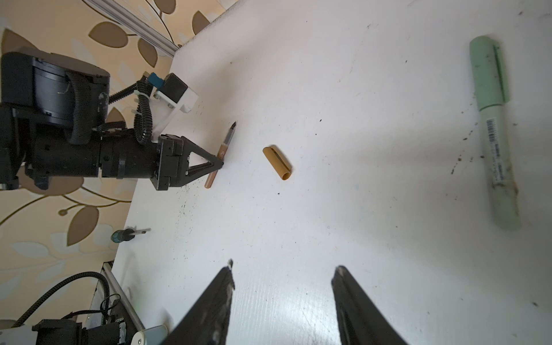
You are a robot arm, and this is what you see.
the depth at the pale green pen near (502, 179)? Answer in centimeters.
12.9
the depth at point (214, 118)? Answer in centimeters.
40.8
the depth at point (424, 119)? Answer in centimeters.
17.2
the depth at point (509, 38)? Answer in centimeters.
15.1
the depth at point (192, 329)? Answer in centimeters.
6.9
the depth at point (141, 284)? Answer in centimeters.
43.2
